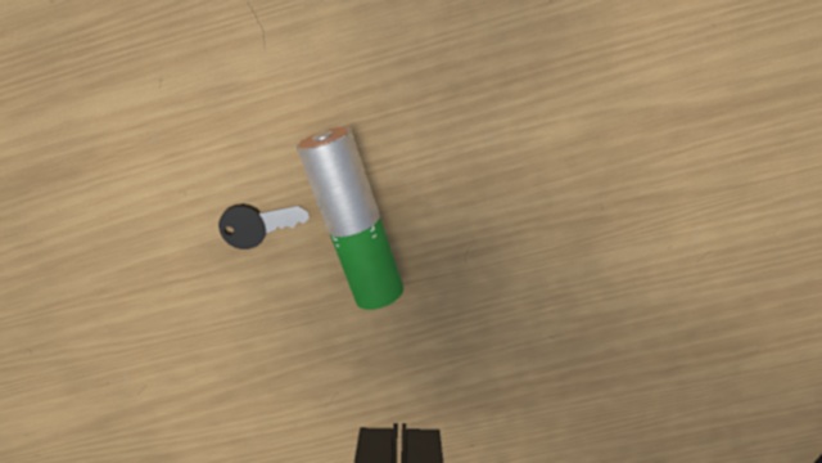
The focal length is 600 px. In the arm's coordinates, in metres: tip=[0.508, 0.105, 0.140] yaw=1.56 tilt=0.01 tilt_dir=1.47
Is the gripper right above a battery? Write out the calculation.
Battery: pixel (351, 216)
Going straight down, the gripper lands at: (402, 196)
Gap right in the image ≈ -0.019 m
Gap up in the image ≈ 0.001 m
Image right, in the arm's axes = (cos(yaw), sin(yaw)) = (cos(1.56), sin(1.56)) = (0.011, 1.000)
Image up, in the arm's axes = (-sin(yaw), cos(yaw)) = (-1.000, 0.011)
Move = gap right * image right + gap up * image up = -0.019 * (0.011, 1.000) + 0.001 * (-1.000, 0.011) = (-0.001, -0.019) m
Goal = tip + move = (0.508, 0.105) + (-0.001, -0.019) = (0.507, 0.086) m
Length of the move = sqrt((-0.001)^2 + (-0.019)^2) = 0.019 m
Lined up (within 0.02 m)? 0.019 < 0.02, so yes
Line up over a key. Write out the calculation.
Key: pixel (257, 223)
Going straight down, the gripper lands at: (402, 196)
Gap right in the image ≈ -0.058 m
Gap up in the image ≈ -0.011 m
Image right, in the arm's axes = (cos(yaw), sin(yaw)) = (cos(1.56), sin(1.56)) = (0.011, 1.000)
Image up, in the arm's axes = (-sin(yaw), cos(yaw)) = (-1.000, 0.011)
Move = gap right * image right + gap up * image up = -0.058 * (0.011, 1.000) + (-0.011) * (-1.000, 0.011) = (0.010, -0.058) m
Goal = tip + move = (0.508, 0.105) + (0.010, -0.058) = (0.518, 0.047) m
Length of the move = sqrt(0.010^2 + (-0.058)^2) = 0.059 m
Lined up before moving (within 0.02 m)? 0.059 >= 0.02, so no
